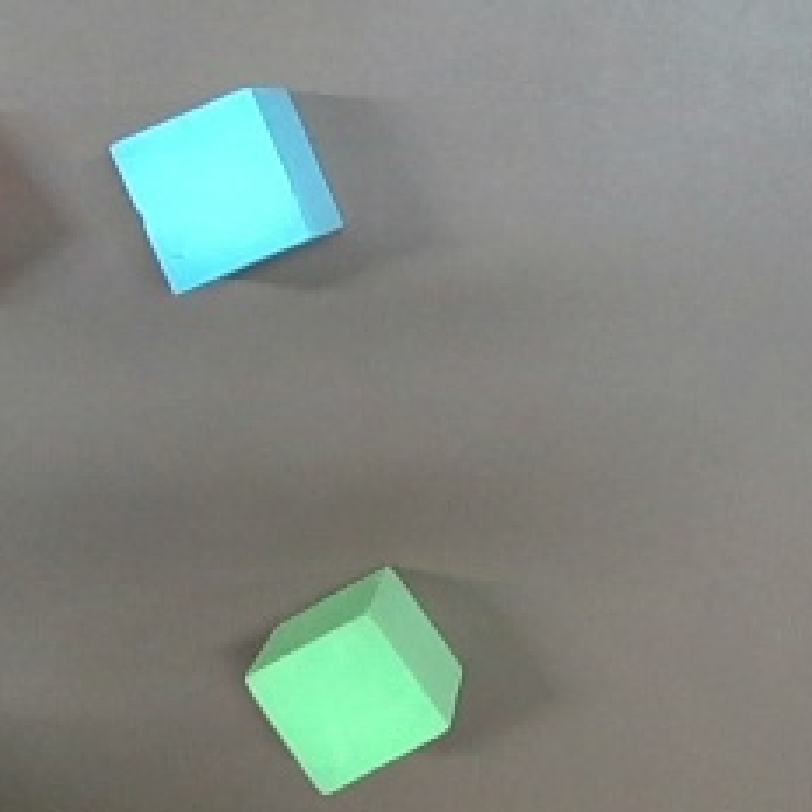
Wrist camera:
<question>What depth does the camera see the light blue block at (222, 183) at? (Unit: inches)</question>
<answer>Approx. 19.8 in</answer>
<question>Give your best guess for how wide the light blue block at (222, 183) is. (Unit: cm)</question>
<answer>Approx. 6.7 cm</answer>
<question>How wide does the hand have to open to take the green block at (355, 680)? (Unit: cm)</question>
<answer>Approx. 7.4 cm</answer>
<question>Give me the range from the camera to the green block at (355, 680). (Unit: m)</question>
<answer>Approx. 0.532 m</answer>
